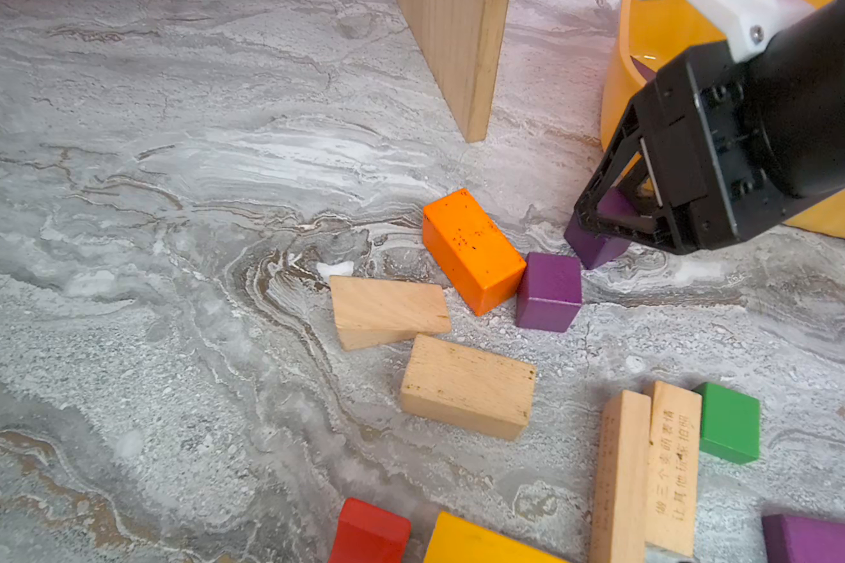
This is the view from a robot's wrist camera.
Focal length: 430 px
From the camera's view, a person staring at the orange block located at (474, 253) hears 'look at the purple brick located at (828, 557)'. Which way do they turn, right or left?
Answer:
right
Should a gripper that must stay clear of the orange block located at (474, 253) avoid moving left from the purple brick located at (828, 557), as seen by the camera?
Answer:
yes
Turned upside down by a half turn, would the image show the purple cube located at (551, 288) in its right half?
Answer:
no
